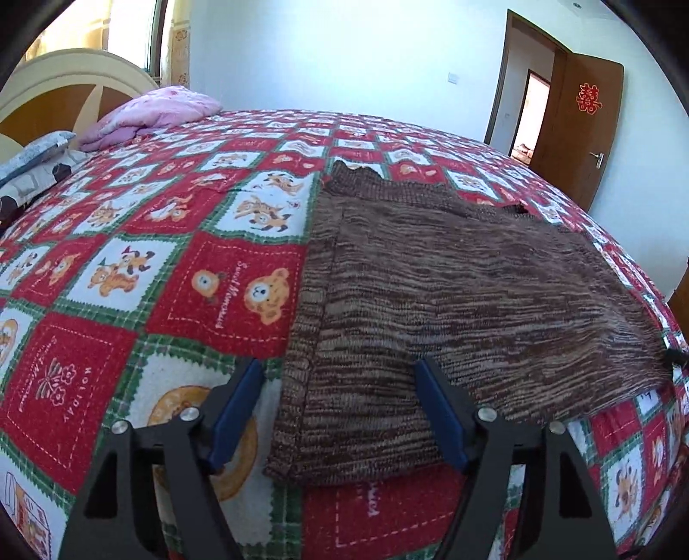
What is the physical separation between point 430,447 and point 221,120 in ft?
3.482

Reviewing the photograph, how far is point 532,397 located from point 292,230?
196mm

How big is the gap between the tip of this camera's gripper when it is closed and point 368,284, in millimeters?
44

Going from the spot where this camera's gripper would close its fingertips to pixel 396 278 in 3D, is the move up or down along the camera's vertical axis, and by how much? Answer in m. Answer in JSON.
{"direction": "up", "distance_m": 0.043}

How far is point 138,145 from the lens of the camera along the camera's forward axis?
477mm

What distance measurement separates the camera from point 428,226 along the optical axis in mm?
199

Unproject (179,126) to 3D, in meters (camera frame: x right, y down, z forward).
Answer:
(-0.554, -0.593, 0.668)

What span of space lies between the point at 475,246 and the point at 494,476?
17.7 cm

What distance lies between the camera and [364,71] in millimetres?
1491

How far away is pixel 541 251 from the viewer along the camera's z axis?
19.3cm

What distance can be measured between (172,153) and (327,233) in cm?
42.3

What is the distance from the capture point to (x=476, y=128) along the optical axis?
5.698 feet

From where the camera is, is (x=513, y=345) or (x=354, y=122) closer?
(x=513, y=345)

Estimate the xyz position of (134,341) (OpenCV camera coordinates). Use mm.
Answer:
(-101, 24, 102)

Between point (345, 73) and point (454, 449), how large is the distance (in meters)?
2.260

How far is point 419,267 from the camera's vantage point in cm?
16.0

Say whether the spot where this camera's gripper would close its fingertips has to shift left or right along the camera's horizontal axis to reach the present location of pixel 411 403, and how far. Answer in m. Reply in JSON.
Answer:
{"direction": "right", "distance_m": 0.032}

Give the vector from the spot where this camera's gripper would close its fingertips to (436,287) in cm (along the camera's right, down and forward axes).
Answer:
(5.9, -3.8, 1.6)

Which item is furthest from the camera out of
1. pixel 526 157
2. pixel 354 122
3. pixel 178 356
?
pixel 526 157

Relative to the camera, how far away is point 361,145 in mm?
466

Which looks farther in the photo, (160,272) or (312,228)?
(312,228)

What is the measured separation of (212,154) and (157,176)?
0.104m

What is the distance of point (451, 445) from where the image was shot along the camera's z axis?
0.065 metres

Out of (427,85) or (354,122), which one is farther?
(427,85)

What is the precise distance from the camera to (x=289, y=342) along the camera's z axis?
0.381 feet

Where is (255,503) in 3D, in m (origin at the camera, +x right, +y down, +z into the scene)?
(-0.028, 0.073, 0.067)

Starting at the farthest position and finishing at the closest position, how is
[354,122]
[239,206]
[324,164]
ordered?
1. [354,122]
2. [324,164]
3. [239,206]
